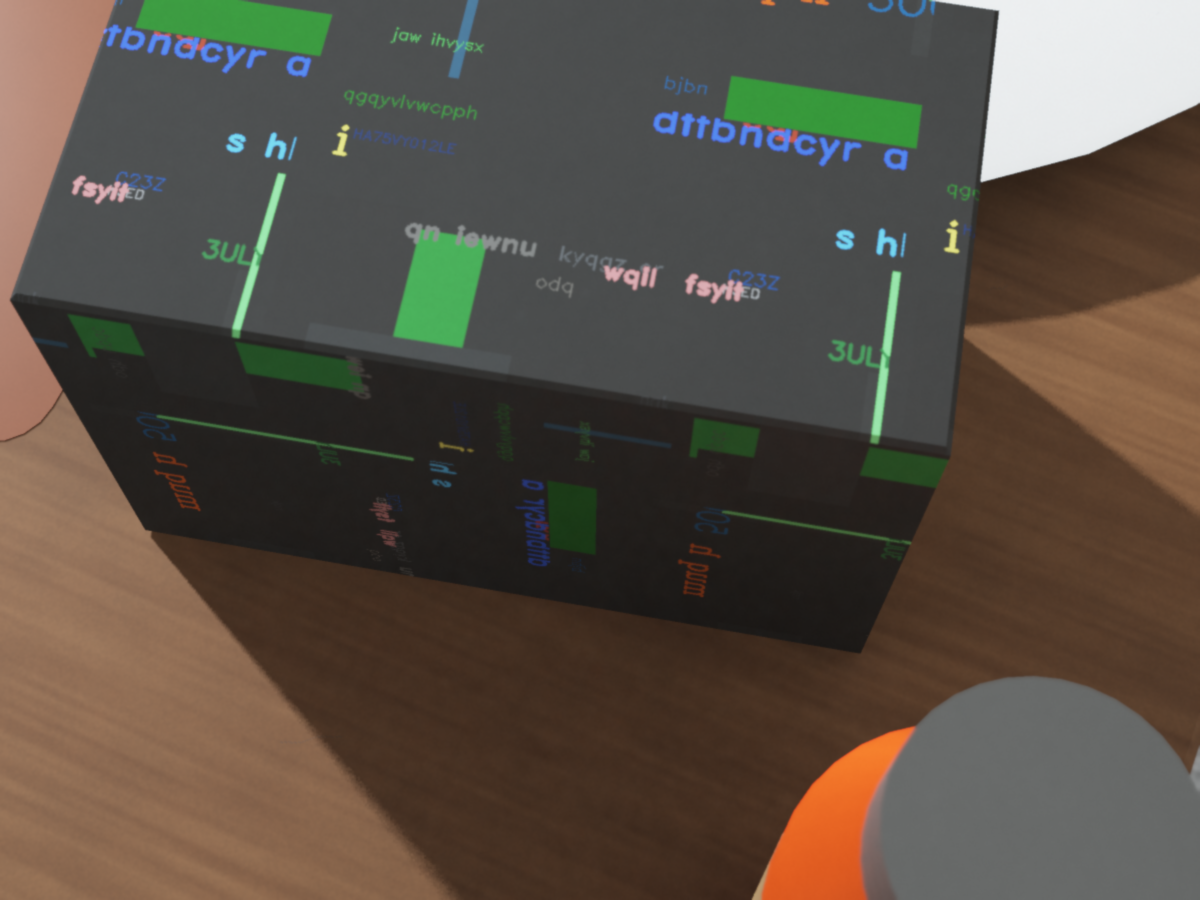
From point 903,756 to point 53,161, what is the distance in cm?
23.3

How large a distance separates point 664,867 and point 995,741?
0.131 meters

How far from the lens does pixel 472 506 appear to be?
0.906ft

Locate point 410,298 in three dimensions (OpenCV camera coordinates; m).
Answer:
(-0.025, -0.020, 0.239)

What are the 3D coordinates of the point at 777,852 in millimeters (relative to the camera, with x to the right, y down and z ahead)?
(20, 45, 205)

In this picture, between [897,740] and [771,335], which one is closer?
[897,740]

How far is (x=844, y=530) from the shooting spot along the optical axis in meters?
0.259

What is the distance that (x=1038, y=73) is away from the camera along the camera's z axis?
33.8 cm

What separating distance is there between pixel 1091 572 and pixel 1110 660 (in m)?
0.016

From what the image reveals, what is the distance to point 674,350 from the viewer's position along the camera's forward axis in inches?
9.28

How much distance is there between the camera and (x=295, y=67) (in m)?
0.253

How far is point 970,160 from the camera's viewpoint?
248mm

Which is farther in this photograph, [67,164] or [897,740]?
[67,164]

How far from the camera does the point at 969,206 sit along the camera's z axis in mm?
245

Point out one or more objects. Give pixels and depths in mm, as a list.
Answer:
- box (529, 289): 239 mm

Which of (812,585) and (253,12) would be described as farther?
(812,585)

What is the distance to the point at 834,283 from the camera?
0.240 m
